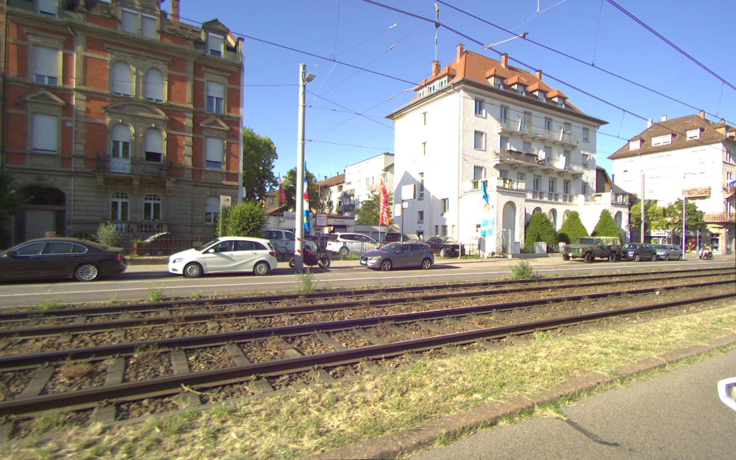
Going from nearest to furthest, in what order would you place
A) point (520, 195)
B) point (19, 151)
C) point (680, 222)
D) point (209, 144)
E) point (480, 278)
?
point (480, 278)
point (19, 151)
point (209, 144)
point (520, 195)
point (680, 222)

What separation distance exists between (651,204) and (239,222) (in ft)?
169

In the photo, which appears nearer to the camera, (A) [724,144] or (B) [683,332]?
(B) [683,332]

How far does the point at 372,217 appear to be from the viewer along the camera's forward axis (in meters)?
55.7

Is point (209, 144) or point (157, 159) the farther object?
point (157, 159)

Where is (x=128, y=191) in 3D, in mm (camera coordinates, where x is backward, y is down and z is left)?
(-22855, -2402, 14658)

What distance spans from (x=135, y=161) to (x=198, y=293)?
1812cm

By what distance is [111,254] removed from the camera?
1390cm

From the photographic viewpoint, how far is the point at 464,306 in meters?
7.66

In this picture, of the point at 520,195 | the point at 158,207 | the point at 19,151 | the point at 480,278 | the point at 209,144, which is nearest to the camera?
the point at 480,278

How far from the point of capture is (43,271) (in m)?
12.9

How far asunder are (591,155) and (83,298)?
53988 millimetres

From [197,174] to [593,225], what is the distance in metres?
39.7

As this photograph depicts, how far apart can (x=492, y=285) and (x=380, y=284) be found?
364 cm

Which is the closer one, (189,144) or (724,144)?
(189,144)

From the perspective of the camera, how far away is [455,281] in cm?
1165

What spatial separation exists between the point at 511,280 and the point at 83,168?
2367 cm

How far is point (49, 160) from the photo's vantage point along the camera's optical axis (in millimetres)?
21198

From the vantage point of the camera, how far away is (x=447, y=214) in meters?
38.2

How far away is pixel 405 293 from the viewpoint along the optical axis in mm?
10032

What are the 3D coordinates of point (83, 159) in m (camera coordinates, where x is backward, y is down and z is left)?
(-21.80, -4.08, 16.59)

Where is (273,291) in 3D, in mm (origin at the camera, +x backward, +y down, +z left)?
(-9827, 1459, 2533)

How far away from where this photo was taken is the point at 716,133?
5324 centimetres
